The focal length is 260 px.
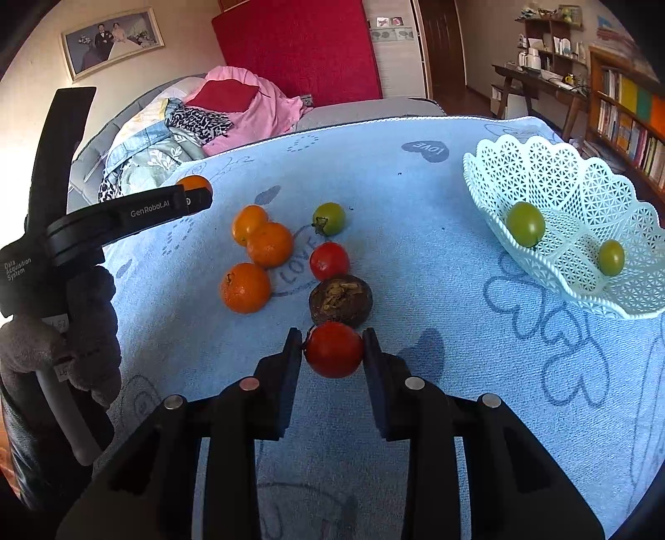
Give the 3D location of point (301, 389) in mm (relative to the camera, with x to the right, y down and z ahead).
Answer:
(-17, 71, 143)

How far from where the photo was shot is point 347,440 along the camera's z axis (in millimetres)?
118

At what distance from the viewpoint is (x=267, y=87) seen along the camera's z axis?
1562mm

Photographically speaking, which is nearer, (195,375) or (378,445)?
(378,445)

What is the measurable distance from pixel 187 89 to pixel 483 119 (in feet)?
6.74

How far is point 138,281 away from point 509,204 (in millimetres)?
409

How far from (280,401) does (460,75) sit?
5590 millimetres

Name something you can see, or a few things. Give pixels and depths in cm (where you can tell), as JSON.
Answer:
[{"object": "dark brown fruit", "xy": [340, 300], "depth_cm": 15.3}, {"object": "green tomato", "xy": [329, 218], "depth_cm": 20.9}, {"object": "red tomato", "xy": [334, 349], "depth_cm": 10.7}, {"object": "towel-covered worktop", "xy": [436, 257], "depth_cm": 18.2}, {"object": "lattice basket", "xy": [582, 199]}]

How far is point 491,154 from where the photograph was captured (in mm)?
185

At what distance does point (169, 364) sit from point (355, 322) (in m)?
0.15

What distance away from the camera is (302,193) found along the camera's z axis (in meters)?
0.28

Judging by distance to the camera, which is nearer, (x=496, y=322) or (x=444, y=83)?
(x=496, y=322)

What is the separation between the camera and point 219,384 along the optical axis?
6.10 inches

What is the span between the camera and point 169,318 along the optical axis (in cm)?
20.1

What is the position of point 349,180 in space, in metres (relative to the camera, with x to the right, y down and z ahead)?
(0.023, -0.103, 0.275)

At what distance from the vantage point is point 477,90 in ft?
9.71

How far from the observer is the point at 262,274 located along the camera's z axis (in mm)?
181

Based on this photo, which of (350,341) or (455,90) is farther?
(455,90)
